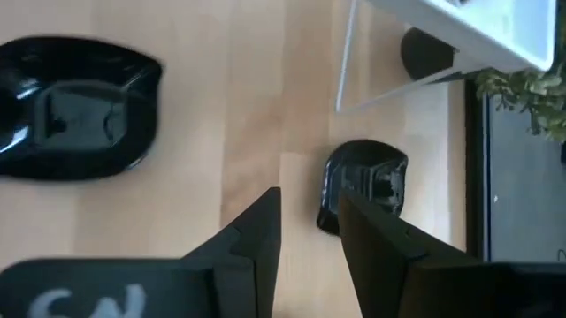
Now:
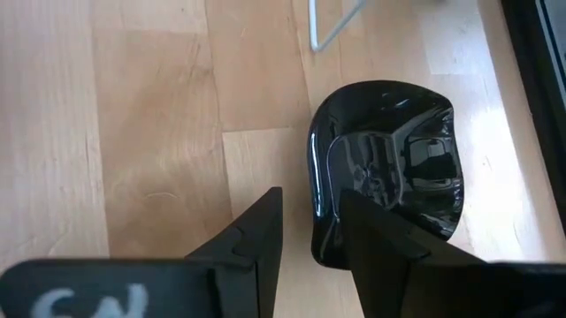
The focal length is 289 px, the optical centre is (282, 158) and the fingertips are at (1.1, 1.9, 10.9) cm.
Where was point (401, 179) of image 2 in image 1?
[370, 194]
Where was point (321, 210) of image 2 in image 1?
[324, 203]
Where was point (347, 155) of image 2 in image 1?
[342, 176]
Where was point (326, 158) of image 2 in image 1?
[331, 176]
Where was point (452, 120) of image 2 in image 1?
[406, 167]
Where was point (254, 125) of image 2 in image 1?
[297, 151]
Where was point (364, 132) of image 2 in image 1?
[356, 165]
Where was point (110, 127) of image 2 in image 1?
[229, 143]
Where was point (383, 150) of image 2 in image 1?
[364, 176]
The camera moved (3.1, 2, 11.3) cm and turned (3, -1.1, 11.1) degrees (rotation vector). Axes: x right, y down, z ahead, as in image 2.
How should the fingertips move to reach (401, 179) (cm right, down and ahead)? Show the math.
Match in image 1: (370, 194)
Lens distortion: small
Corrected for the turn = (370, 194) rotated by (-3, 1.1, -11.1) degrees = (383, 191)
Disparity in x = 383 − 401 = -18 px
Pixels from centre = 383 − 282 = 101 px
Depth = (focal length × move right − pixels from centre × move ahead) ÷ disparity = (289 × 3.1 − 101 × 11.3) ÷ (-18) = (895.9 − 1141.3) ÷ (-18) = -245.4 ÷ (-18) = 13.6 cm
Right of the camera = (x − centre x) × depth ÷ focal length = (401 − 282) × 13.6 ÷ 289 = 5.6 cm
Down from the camera = (y − centre y) × depth ÷ focal length = (179 − 158) × 13.6 ÷ 289 = 1.0 cm
Offset = (right, down, depth) − fingertips = (5.6, 1.0, 13.6) − (1.1, 1.9, 10.9) = (4.5, -0.9, 2.7) cm
If I closed now, would that point be between the fingertips? no
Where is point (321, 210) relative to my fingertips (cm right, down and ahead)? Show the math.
Match in image 1: (324, 203)
Lens distortion: small, but the point shifts too little to triangulate reliably
Estimated depth ≈ 11.7 cm
Right of the camera = (x − centre x) × depth ÷ focal length = (321 − 282) × 11.7 ÷ 289 = 1.6 cm
Down from the camera = (y − centre y) × depth ÷ focal length = (210 − 158) × 11.7 ÷ 289 = 2.1 cm
Offset = (right, down, depth) − fingertips = (1.6, 2.1, 11.7) − (1.1, 1.9, 10.9) = (0.5, 0.2, 0.8) cm
If I closed now, would that point be between the fingertips? maybe
